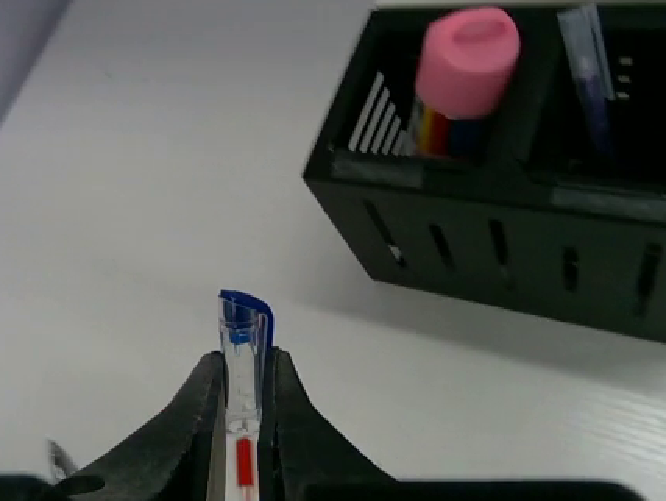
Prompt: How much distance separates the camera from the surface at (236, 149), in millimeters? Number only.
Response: 513

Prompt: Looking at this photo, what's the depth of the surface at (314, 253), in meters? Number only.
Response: 0.44

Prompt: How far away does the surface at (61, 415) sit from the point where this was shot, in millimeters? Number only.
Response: 448

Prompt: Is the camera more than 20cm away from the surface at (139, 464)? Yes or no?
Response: No

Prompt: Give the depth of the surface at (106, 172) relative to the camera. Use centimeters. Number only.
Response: 56

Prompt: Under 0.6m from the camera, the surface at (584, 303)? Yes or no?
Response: Yes

